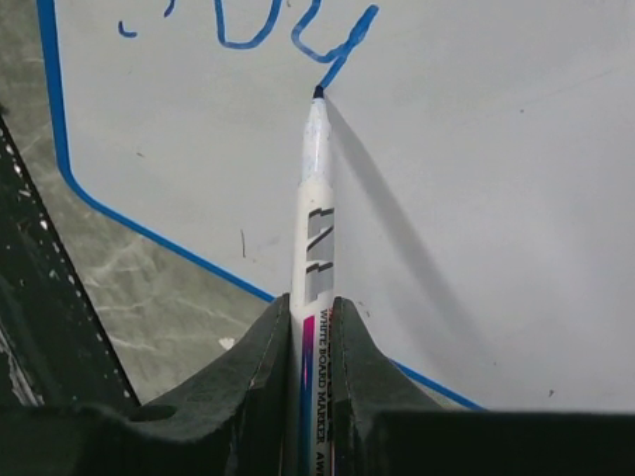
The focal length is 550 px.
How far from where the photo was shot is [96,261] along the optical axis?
13.93 inches

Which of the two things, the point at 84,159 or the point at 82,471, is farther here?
the point at 84,159

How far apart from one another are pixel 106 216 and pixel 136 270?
3.8 centimetres

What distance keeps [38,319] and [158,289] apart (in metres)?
0.085

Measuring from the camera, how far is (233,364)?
0.098 metres

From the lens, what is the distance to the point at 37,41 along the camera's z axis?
34.0cm

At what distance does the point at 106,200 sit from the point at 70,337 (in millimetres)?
94

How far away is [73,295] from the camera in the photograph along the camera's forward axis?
0.358 metres

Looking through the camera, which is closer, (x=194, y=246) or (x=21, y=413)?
(x=21, y=413)

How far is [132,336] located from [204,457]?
0.328 metres

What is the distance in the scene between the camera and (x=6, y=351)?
36.6cm

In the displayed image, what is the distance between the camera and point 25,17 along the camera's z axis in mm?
339

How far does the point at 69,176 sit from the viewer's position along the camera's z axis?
0.349 metres

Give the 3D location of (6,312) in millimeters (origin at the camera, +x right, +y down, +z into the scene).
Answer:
(-204, 49, 365)

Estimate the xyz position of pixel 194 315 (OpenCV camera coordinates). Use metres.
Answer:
(-0.077, 0.049, 0.349)

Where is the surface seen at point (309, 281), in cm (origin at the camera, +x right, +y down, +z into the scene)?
(-0.2, 1.0, 12.9)

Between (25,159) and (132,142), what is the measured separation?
0.242ft

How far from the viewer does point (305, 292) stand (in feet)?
0.418

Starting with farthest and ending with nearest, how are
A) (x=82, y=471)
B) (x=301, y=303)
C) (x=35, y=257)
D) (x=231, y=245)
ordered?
1. (x=35, y=257)
2. (x=231, y=245)
3. (x=301, y=303)
4. (x=82, y=471)

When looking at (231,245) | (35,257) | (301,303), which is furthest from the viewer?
(35,257)

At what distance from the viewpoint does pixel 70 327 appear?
14.20 inches

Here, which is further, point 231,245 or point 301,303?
point 231,245
